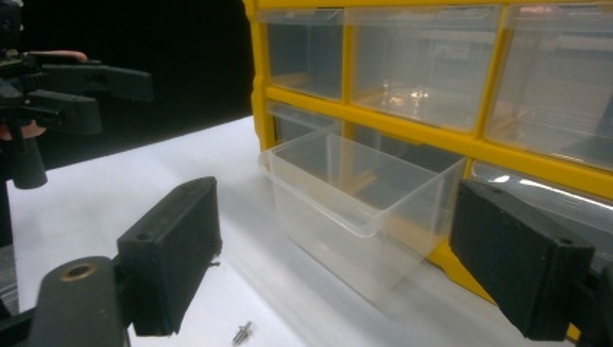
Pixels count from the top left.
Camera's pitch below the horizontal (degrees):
29
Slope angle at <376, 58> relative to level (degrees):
86
